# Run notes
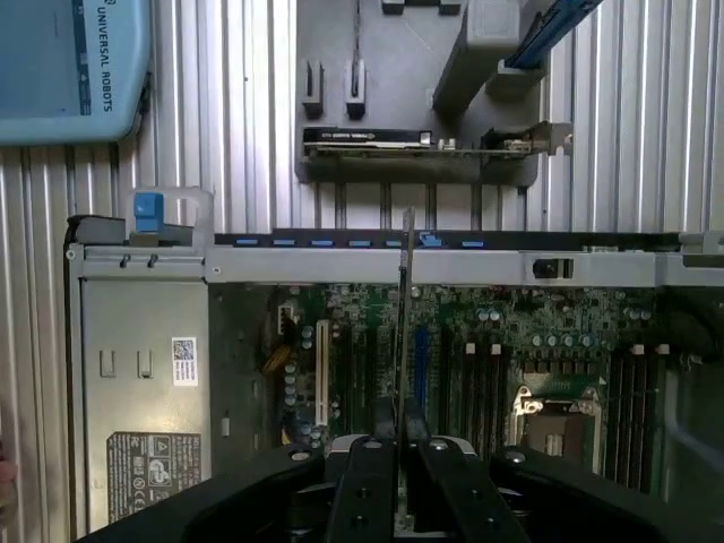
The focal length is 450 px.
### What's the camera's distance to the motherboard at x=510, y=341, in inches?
14.7 inches.

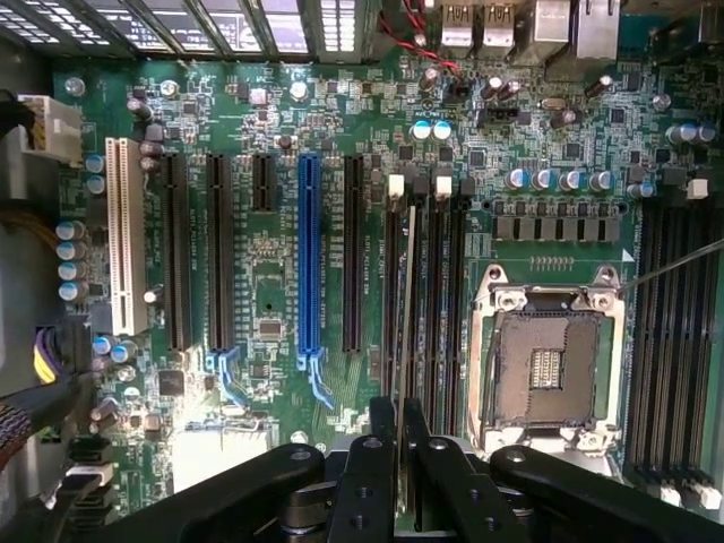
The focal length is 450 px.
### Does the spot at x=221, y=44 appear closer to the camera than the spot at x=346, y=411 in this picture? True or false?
True.

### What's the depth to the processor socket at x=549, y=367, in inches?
8.6 inches.

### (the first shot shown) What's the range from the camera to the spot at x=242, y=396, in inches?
11.5 inches.

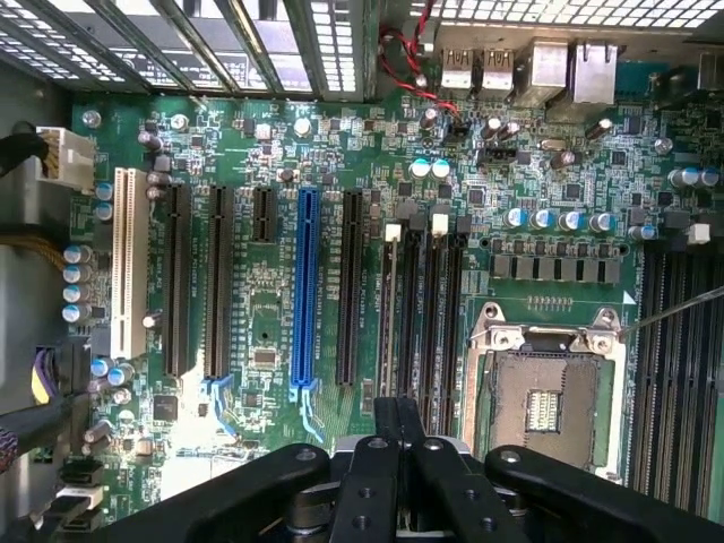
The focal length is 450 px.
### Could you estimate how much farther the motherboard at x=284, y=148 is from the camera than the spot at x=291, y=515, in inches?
4.5 inches.

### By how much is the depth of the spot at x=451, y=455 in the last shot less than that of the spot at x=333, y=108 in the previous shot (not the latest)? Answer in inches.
4.0 inches.

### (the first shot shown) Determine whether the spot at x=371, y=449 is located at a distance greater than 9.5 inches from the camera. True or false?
False.

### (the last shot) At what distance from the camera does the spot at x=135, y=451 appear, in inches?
8.5 inches.

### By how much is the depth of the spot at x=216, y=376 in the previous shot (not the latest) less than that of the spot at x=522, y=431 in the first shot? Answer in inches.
6.3 inches.

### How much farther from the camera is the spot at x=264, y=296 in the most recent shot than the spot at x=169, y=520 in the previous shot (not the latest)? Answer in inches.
5.4 inches.

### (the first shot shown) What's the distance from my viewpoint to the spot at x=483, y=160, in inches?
14.6 inches.

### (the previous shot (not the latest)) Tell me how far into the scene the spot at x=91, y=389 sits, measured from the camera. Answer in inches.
8.2 inches.

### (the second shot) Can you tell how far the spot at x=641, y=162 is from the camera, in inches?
8.3 inches.

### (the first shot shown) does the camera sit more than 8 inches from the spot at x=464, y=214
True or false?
True.

